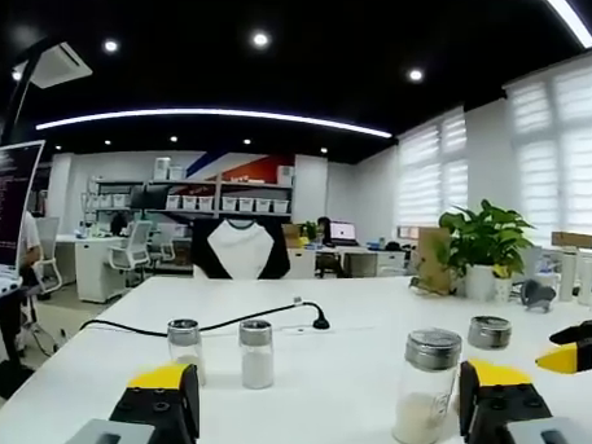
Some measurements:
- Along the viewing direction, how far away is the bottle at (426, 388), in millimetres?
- Estimated at 186 millimetres.
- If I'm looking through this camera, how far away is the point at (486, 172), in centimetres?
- 237.6 centimetres.
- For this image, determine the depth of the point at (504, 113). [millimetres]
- Close to 2077 millimetres.
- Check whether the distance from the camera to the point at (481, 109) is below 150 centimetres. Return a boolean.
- False
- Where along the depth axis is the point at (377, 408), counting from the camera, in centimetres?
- It's about 26.4 centimetres away.
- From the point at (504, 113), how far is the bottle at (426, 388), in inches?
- Somewhere around 121.4 inches.
